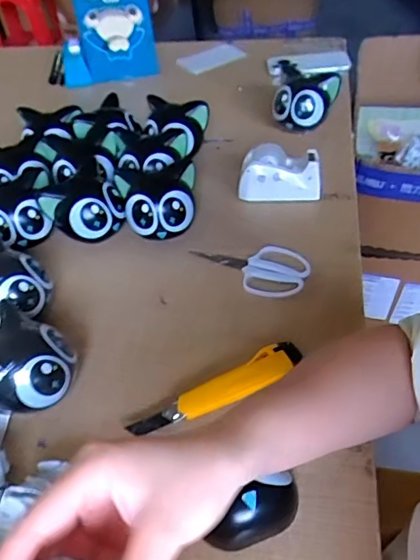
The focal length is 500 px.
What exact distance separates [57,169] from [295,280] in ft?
1.26

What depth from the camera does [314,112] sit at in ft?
2.67

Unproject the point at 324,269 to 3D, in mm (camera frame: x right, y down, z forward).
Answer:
(144, -13, 619)

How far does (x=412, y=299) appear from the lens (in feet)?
3.41

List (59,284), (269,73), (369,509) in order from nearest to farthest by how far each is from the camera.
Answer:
(369,509) < (59,284) < (269,73)

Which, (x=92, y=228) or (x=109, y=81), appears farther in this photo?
(x=109, y=81)

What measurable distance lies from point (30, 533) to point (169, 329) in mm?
358

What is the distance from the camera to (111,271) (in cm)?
63.7

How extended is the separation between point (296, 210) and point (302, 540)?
0.45 m

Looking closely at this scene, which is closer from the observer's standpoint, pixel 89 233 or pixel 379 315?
pixel 89 233

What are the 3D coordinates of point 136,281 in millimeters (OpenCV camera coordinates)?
(-92, 2, 620)

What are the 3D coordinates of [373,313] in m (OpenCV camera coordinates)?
(0.365, 0.074, 1.088)

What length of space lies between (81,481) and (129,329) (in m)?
0.34

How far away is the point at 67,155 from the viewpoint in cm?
73.7

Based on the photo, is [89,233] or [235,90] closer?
[89,233]

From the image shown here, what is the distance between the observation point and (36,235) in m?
0.68

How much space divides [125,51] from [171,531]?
995 mm

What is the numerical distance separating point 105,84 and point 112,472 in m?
0.98

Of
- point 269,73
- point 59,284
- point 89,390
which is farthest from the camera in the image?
point 269,73

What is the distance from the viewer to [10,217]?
656 millimetres

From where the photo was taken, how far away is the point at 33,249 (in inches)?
26.97

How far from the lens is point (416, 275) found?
991 mm

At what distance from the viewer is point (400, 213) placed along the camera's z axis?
88.3 cm
